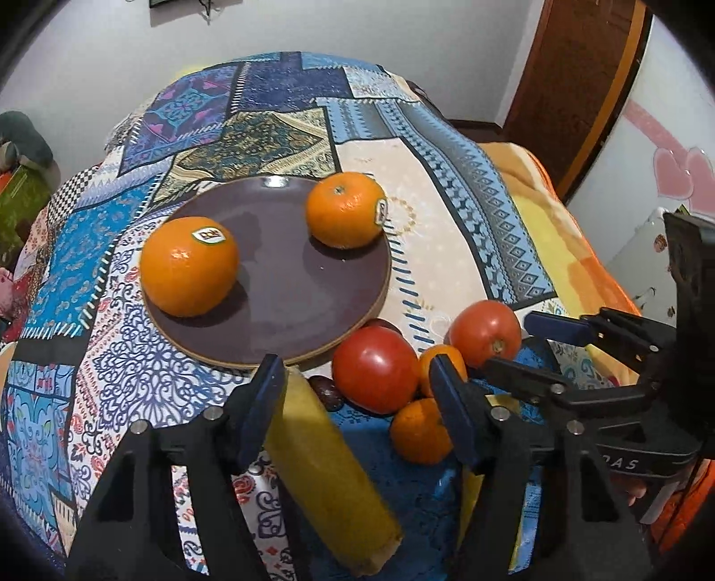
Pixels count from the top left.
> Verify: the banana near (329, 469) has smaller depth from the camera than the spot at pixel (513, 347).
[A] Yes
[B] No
A
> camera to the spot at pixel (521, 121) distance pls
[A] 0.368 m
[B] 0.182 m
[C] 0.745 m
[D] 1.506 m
D
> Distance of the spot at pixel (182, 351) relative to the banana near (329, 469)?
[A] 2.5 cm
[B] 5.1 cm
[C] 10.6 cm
C
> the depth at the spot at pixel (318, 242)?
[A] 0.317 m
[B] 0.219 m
B
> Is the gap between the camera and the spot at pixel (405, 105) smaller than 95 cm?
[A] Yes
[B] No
A
